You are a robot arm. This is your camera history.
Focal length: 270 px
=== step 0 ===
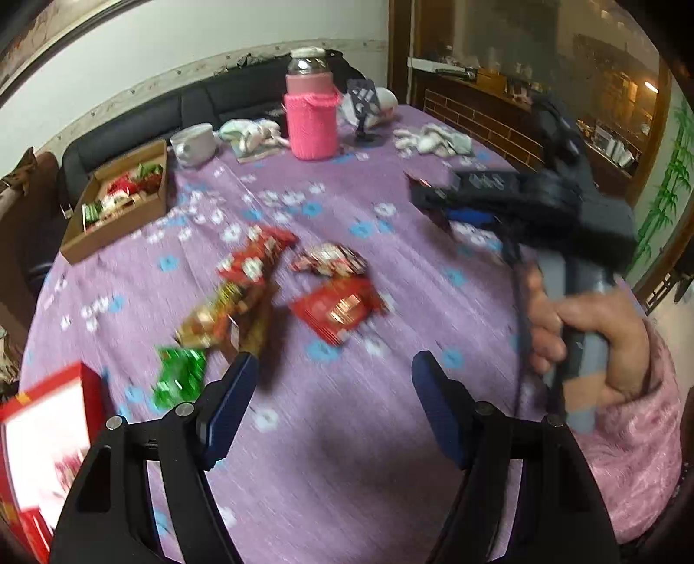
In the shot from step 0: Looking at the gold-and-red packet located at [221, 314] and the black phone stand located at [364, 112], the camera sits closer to the gold-and-red packet.
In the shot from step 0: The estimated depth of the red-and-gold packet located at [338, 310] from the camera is 210 millimetres.
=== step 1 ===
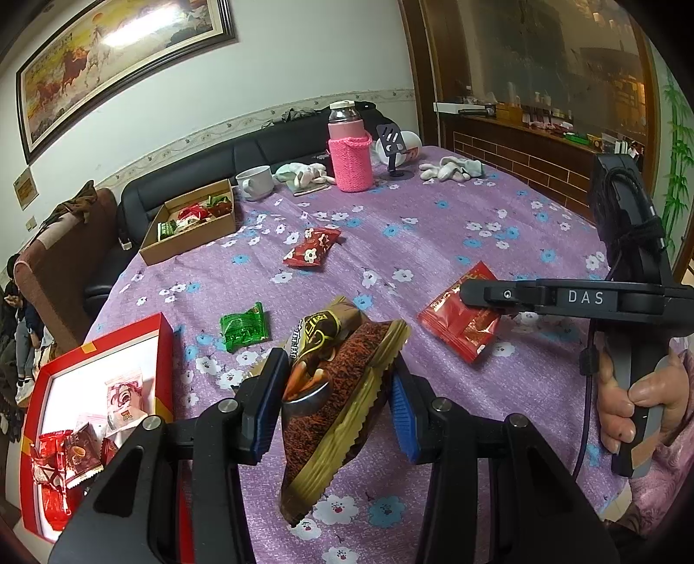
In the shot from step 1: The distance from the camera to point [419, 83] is 1334 millimetres.
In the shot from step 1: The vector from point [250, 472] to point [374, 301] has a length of 199 millimetres.
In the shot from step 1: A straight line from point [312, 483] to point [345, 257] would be 286 millimetres long.
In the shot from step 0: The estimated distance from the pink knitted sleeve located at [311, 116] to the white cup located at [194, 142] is 225 millimetres.
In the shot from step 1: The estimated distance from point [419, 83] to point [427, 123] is 303 millimetres.
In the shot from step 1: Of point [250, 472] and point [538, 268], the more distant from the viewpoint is point [538, 268].
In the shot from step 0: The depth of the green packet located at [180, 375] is 175 millimetres.
